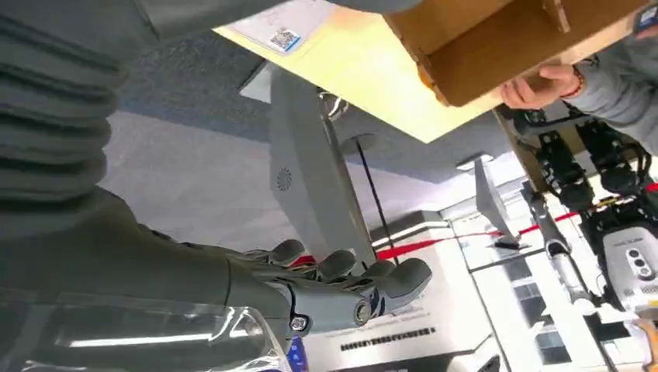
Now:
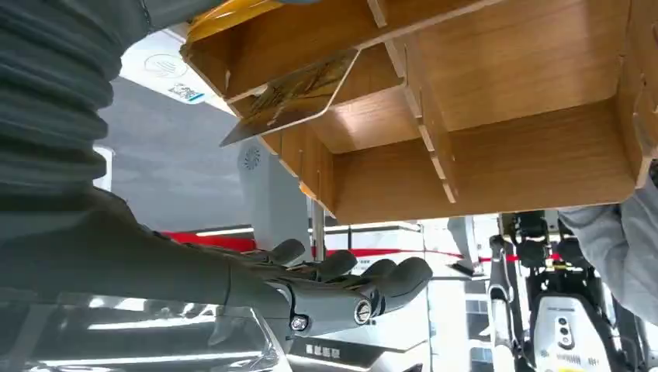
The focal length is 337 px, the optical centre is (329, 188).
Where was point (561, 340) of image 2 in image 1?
[640, 273]
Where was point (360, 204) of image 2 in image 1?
[470, 80]
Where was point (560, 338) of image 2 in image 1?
[638, 271]
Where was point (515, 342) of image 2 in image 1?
[592, 292]
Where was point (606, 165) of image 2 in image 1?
out of view
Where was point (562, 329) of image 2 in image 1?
[637, 261]
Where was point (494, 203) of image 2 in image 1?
[606, 14]
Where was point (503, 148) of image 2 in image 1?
out of view
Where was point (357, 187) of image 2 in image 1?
[461, 68]
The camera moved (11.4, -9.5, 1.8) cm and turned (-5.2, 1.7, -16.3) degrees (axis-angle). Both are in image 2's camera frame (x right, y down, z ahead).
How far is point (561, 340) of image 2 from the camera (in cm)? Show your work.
Match in image 1: (640, 273)
Lens distortion: small
Without the rotation = (640, 273) rotated by (5.2, -1.7, 16.3) degrees = (584, 317)
Parallax in x = 584 - 561 = 23 px
Pixels from centre = 584 - 329 = 255 px
Depth = (focal length * move right - pixels from centre * move ahead) / parallax = (337 * 11.4 - 255 * 1.8) / 23 = (3841.8 - 459) / 23 = 3382.8 / 23 = 147.1 cm
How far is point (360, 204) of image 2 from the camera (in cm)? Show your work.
Match in image 1: (470, 80)
Lens distortion: small
Without the rotation = (470, 80) rotated by (5.2, -1.7, 16.3) degrees = (491, 91)
Parallax in x = 491 - 360 = 131 px
Pixels from centre = 491 - 329 = 162 px
Depth = (focal length * move right - pixels from centre * move ahead) / parallax = (337 * 11.4 - 162 * 1.8) / 131 = (3841.8 - 291.6) / 131 = 3550.2 / 131 = 27.1 cm
